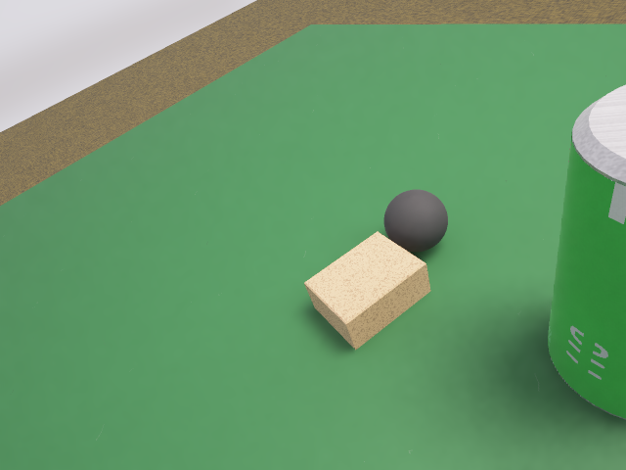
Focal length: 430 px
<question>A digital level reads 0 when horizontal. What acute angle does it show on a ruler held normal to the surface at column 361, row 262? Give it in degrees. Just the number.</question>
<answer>90</answer>
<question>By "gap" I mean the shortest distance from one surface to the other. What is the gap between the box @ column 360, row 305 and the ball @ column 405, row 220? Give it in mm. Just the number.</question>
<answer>5</answer>
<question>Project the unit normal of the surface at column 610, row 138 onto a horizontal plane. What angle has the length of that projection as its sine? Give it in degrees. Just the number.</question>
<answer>0</answer>
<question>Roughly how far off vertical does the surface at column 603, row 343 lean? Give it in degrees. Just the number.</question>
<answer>0</answer>
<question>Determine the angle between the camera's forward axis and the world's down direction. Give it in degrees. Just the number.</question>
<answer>51</answer>
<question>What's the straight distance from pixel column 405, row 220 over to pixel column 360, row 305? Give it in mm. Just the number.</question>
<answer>62</answer>
